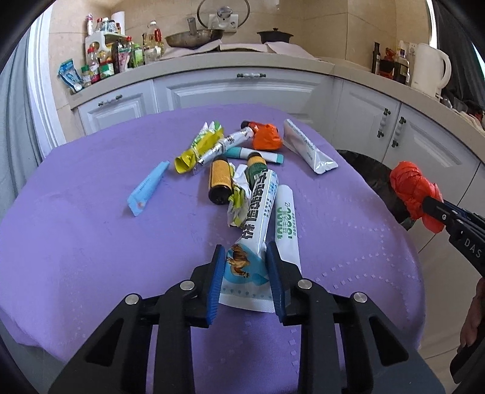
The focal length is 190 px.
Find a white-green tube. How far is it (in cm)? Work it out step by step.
Pixel: (286, 218)
Endpoints: (274, 229), (296, 227)
Span in pixels = sqrt((296 - 274)^2 + (229 - 227)^2) = 22 px
True span ≈ 1.9 cm
Depth = focal length * true span / span in pixels = 190 * 1.9 / 22 = 16.4 cm
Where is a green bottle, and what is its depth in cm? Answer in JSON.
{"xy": [256, 164], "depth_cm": 20.2}
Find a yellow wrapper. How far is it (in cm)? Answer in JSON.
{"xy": [197, 148], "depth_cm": 23.5}
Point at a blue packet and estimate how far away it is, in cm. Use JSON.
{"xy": [148, 188], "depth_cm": 18.9}
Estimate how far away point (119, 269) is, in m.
0.127
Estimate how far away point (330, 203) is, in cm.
18.5
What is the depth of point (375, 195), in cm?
19.6
